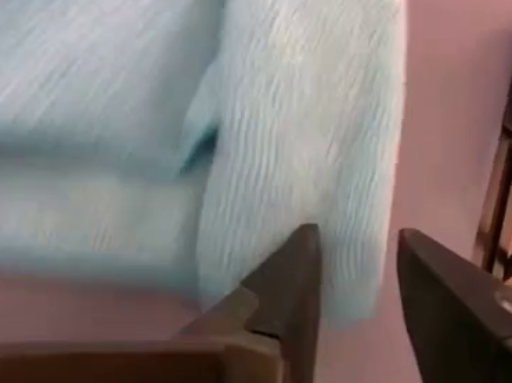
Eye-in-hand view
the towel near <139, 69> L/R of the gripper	Left
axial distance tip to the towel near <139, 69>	0.010 metres
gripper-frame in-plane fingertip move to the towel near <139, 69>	0.052 metres left, then 0.042 metres up
